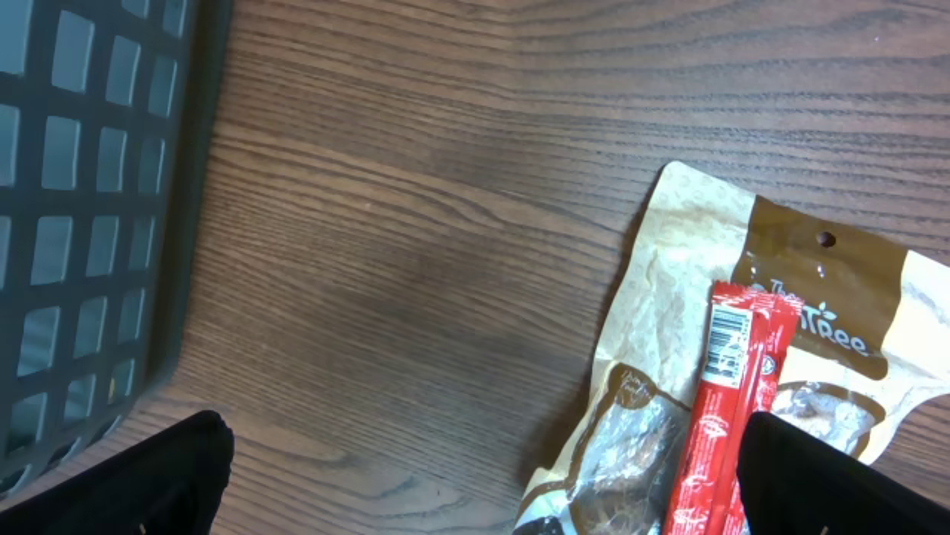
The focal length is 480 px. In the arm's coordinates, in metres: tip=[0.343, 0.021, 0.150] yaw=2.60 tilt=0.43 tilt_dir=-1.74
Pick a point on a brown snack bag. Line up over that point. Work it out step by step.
Brown snack bag: pixel (866, 370)
Where the gripper would land: (525, 317)
Offset right in the picture ≈ 0.149 m
Offset up in the picture ≈ -0.014 m
Picture right, in the arm's axes = (cos(yaw), sin(yaw)) = (cos(2.60), sin(2.60)) = (-0.857, 0.516)
Picture up, in the arm's axes = (-sin(yaw), cos(yaw)) = (-0.516, -0.857)
Move = offset right × picture right + offset up × picture up = 0.149 × (-0.857, 0.516) + (-0.014) × (-0.516, -0.857) = (-0.120, 0.089) m
New position = tip + move = (0.343, 0.021) + (-0.120, 0.089) = (0.223, 0.110) m
Distance to move = √((-0.120)² + 0.089²) = 0.149 m
Lined up before moving (within 0.02 m)? 0.149 ≥ 0.02, so no
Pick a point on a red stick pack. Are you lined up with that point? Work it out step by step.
Red stick pack: pixel (753, 317)
Where the gripper would land: (525, 317)
Offset right in the picture ≈ 0.098 m
Offset up in the picture ≈ 0.009 m
Picture right, in the arm's axes = (cos(yaw), sin(yaw)) = (cos(2.60), sin(2.60)) = (-0.857, 0.516)
Picture up, in the arm's axes = (-sin(yaw), cos(yaw)) = (-0.516, -0.857)
Move = offset right × picture right + offset up × picture up = 0.098 × (-0.857, 0.516) + 0.009 × (-0.516, -0.857) = (-0.089, 0.043) m
New position = tip + move = (0.343, 0.021) + (-0.089, 0.043) = (0.254, 0.064) m
Distance to move = √((-0.089)² + 0.043²) = 0.099 m
Lined up (within 0.02 m)? 0.099 ≥ 0.02, so no
